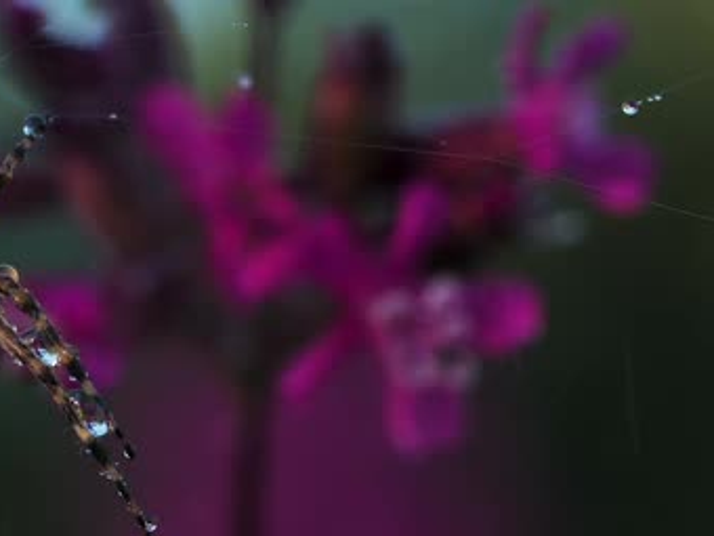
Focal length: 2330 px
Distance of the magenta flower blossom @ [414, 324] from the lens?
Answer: Approximately 127mm.
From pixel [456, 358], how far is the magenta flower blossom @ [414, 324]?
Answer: 4mm
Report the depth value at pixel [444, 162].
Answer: 129mm or so.
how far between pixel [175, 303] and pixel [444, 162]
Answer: Best guess: 17mm.
